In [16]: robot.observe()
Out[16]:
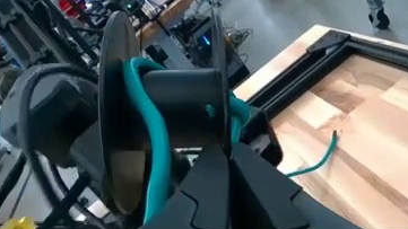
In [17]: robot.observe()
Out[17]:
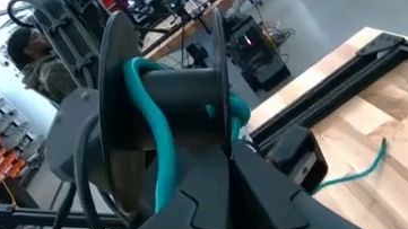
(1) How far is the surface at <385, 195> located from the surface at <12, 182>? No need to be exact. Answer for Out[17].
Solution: 410 centimeters or so.
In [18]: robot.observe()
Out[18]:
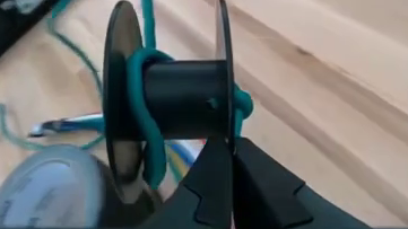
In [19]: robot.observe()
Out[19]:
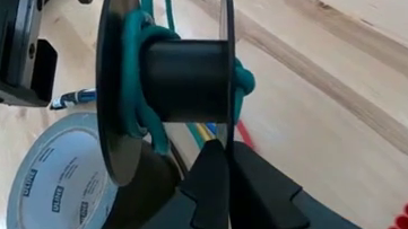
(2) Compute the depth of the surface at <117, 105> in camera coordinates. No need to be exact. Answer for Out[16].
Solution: About 12 centimeters from the camera.
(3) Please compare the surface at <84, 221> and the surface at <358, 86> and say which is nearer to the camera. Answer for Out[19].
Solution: The closer one is the surface at <358, 86>.
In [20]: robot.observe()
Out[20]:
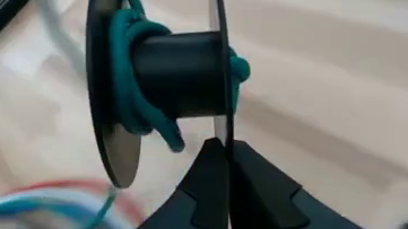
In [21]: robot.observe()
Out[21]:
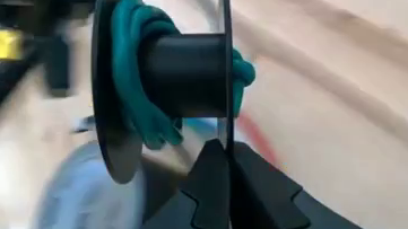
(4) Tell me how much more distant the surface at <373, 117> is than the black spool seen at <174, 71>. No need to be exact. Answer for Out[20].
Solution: That's about 11 centimeters.
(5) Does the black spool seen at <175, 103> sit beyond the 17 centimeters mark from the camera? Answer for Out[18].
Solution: No.
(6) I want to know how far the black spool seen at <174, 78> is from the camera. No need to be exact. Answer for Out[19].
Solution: That's 11 centimeters.
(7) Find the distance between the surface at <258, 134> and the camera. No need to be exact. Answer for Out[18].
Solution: About 29 centimeters.
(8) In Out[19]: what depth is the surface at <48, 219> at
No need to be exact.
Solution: It's 28 centimeters away.
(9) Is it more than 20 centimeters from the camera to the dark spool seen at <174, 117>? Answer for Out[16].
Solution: No.
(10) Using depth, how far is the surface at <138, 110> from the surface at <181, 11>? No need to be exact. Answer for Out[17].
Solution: Estimated: 206 centimeters.
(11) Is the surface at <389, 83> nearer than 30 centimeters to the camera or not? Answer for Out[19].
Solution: Yes.
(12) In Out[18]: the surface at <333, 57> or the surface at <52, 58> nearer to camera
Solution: It looks like the surface at <333, 57> is nearer.
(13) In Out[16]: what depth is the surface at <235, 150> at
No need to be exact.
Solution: 9 centimeters.
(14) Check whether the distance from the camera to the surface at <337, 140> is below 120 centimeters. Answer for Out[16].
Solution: Yes.
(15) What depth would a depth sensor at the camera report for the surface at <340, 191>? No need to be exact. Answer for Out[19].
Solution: The surface at <340, 191> sits about 23 centimeters away.
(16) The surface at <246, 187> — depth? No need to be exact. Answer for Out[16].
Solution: Roughly 8 centimeters.
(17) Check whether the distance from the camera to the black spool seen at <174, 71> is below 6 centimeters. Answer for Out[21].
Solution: No.
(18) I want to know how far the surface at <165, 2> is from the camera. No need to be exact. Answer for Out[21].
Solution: The surface at <165, 2> sits about 41 centimeters away.
